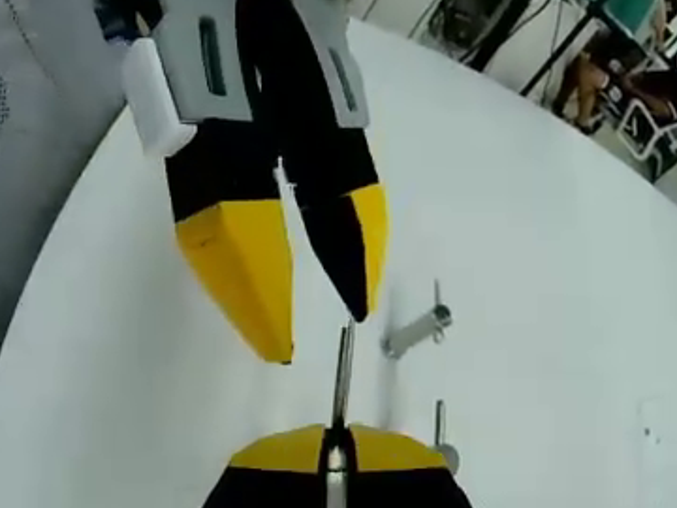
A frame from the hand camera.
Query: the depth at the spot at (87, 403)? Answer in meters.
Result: 0.181 meters
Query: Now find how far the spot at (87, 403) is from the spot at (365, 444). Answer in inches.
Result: 6.7 inches
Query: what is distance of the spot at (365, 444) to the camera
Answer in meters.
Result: 0.100 meters
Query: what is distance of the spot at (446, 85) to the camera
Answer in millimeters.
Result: 462 millimeters
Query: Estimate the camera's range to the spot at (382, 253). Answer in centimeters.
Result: 14.2 centimeters
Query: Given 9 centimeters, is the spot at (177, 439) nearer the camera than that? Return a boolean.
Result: false
